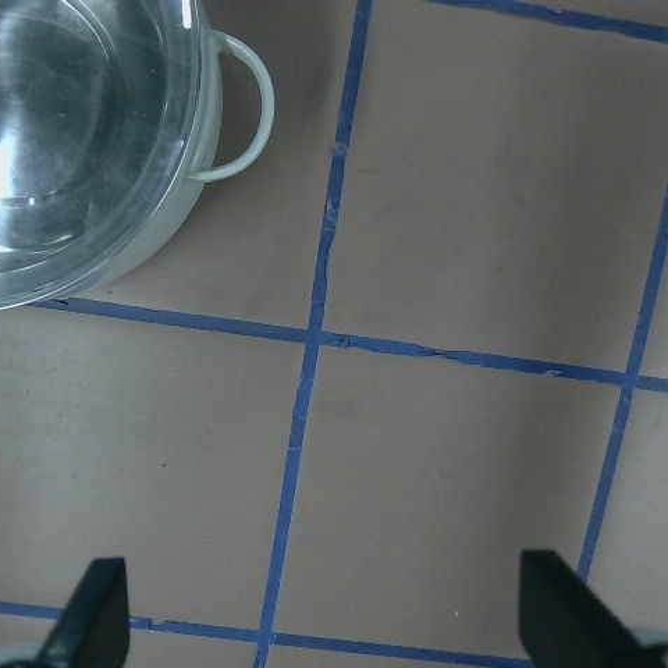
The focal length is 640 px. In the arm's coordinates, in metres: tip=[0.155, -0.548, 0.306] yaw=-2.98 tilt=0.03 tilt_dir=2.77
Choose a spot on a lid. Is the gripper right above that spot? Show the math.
Lid: pixel (31, 155)
Where the gripper would land: (279, 369)
Error right in the image ≈ -0.143 m
Error up in the image ≈ 0.141 m
Image right, in the arm's axes = (cos(yaw), sin(yaw)) = (cos(-2.98), sin(-2.98)) = (-0.987, -0.161)
Image up, in the arm's axes = (-sin(yaw), cos(yaw)) = (0.161, -0.987)
Move = error right × image right + error up × image up = -0.143 × (-0.987, -0.161) + 0.141 × (0.161, -0.987) = (0.164, -0.116) m
Goal = tip + move = (0.155, -0.548) + (0.164, -0.116) = (0.319, -0.664) m
Length of the move = √(0.164² + (-0.116)²) = 0.201 m
Lined up (within 0.02 m)? 0.201 ≥ 0.02, so no
